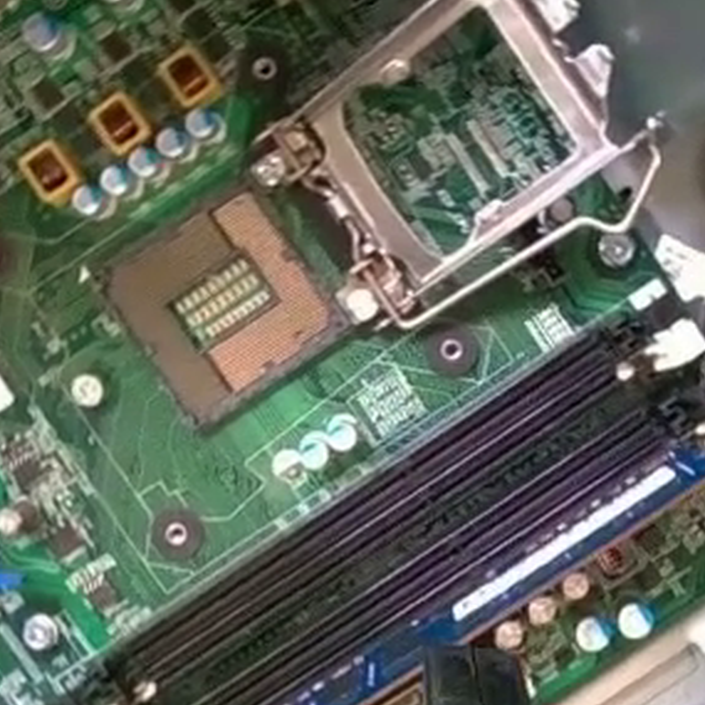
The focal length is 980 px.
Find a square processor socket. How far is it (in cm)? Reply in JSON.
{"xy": [223, 305], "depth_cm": 21.9}
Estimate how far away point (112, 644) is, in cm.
22.3
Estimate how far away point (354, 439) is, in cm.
21.4
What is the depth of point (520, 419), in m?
0.217
